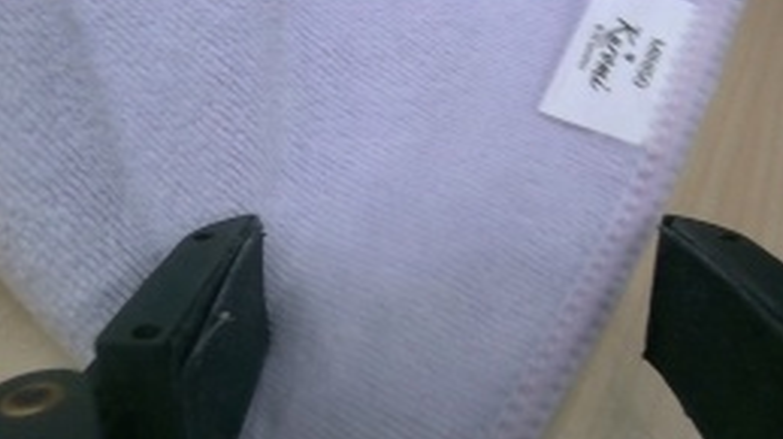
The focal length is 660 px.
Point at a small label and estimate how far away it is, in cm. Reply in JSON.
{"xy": [615, 62], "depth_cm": 16.1}
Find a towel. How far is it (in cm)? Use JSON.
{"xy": [361, 86], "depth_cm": 14.3}
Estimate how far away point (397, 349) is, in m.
0.10
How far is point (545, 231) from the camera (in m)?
0.13
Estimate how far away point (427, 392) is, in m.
0.10
